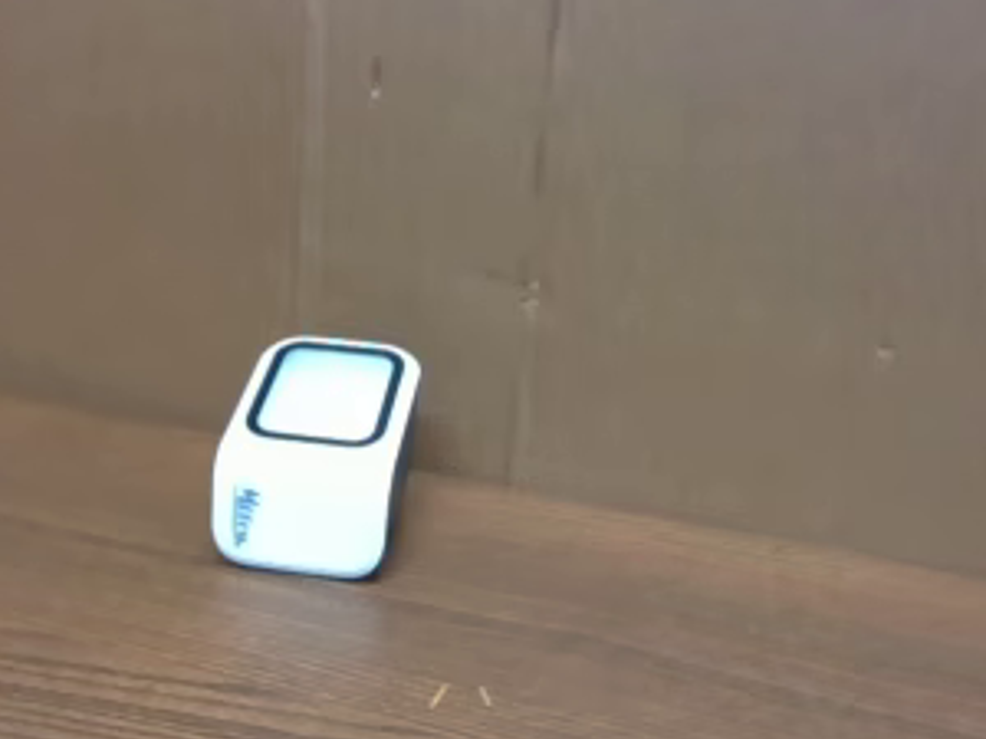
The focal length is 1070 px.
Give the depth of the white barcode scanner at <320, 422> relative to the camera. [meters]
About 0.55 m
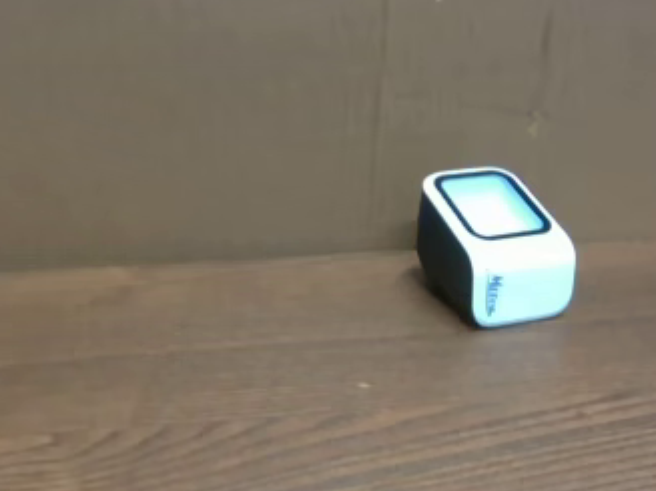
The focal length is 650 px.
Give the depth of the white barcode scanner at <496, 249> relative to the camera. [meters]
About 0.48 m
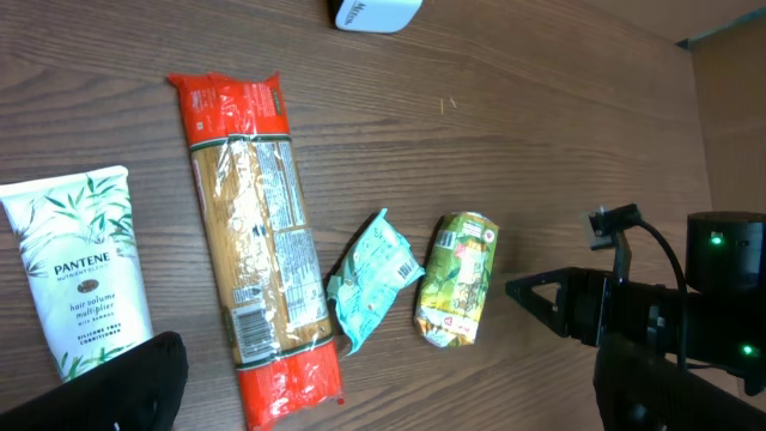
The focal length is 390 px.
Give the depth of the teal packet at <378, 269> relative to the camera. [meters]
About 0.37 m
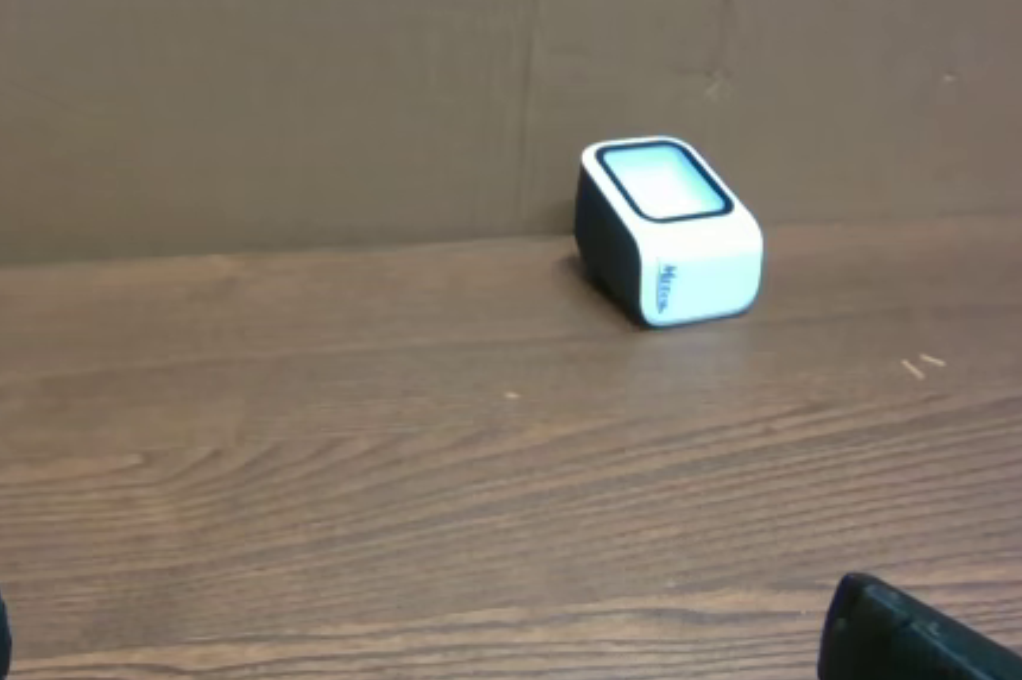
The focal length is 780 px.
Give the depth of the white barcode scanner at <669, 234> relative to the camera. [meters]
About 0.48 m
